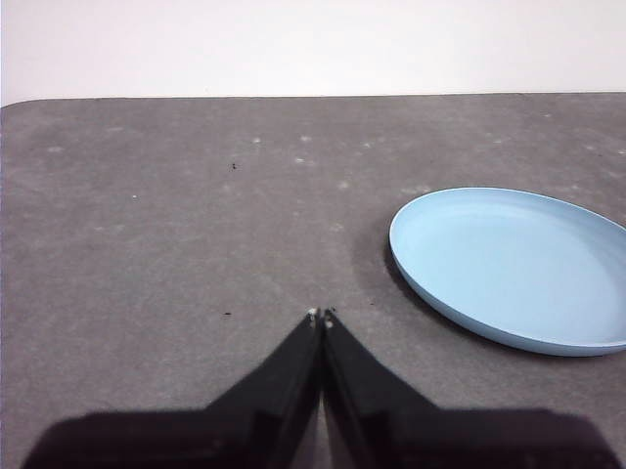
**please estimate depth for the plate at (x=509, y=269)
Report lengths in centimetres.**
Estimated at 35.3 cm.

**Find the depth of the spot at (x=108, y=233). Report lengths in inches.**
Approximately 15.1 in.

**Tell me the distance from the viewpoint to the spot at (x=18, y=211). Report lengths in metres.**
It's roughly 0.408 m from the lens.

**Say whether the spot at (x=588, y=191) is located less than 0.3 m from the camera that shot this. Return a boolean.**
False

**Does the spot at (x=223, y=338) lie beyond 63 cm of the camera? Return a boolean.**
False

